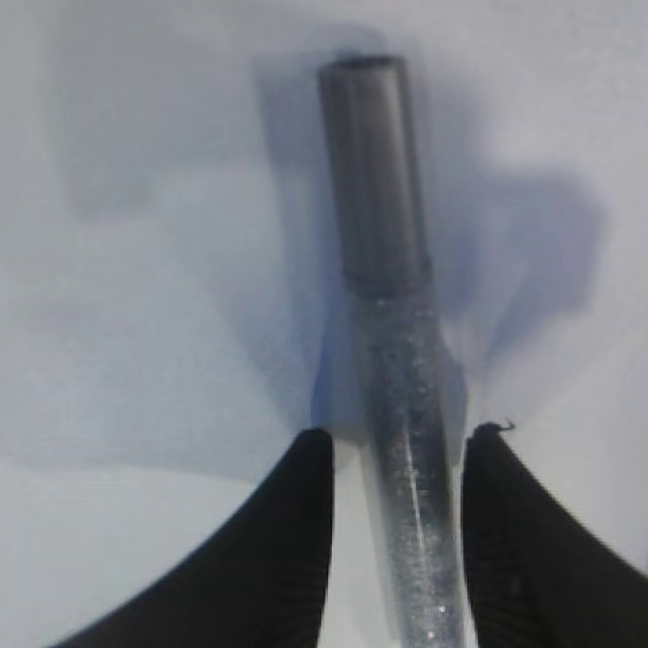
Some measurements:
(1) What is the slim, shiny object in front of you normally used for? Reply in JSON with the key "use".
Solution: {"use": "decorating paper and crafts with glitter glue"}
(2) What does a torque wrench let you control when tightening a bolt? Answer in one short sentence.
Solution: It lets you control how much turning force is applied to the bolt.
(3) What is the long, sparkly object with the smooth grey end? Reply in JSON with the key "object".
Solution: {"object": "silver glitter glue pen"}
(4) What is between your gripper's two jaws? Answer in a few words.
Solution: a silver glitter glue pen
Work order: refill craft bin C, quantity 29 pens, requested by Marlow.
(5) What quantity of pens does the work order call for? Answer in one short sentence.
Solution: The work order calls for 29 pens.
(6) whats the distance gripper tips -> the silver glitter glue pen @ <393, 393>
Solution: about 17 millimetres
